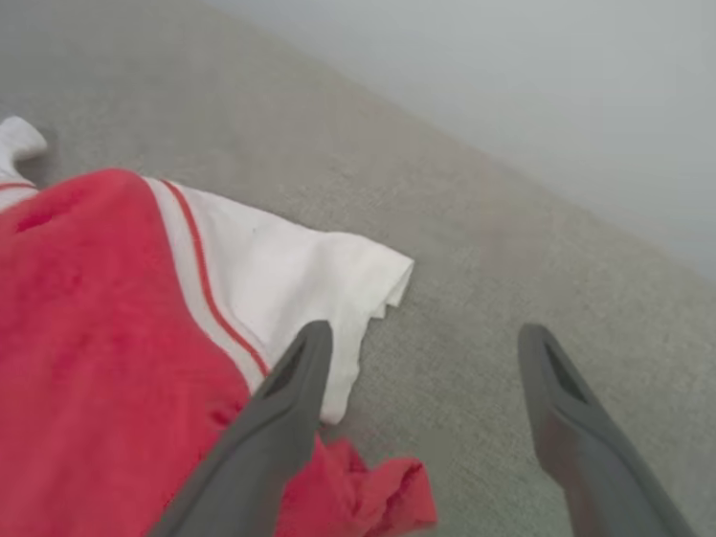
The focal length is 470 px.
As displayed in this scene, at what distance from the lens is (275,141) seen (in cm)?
28.2

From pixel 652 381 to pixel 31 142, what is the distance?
346 millimetres

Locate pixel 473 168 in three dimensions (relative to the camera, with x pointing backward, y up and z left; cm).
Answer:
(-27.1, 5.8, -6.7)

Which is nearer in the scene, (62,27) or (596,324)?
(596,324)

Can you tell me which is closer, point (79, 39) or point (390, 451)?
point (390, 451)

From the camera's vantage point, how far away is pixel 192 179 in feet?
0.879

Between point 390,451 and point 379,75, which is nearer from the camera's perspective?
point 390,451

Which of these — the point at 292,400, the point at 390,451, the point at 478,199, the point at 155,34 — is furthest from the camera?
the point at 155,34

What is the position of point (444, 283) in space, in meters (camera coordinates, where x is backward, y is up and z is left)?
(-0.234, -0.008, -0.043)

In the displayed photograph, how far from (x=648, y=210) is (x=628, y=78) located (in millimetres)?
117

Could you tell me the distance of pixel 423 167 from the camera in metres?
0.272

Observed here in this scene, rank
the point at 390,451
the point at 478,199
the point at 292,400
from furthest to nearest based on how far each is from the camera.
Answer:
the point at 478,199 > the point at 390,451 > the point at 292,400

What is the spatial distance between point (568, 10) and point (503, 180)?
12.4cm

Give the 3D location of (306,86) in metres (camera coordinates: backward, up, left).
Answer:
(-0.306, 0.117, 0.033)

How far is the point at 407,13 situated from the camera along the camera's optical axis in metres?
0.354

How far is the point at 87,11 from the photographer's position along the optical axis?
0.349 m

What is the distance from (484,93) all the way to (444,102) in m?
0.042

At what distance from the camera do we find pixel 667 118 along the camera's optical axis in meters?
0.293

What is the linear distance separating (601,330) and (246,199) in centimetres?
19.4

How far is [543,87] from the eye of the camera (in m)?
0.332

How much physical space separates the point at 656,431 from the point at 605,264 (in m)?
0.085

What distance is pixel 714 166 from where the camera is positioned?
0.298 meters

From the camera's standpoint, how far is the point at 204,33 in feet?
1.100
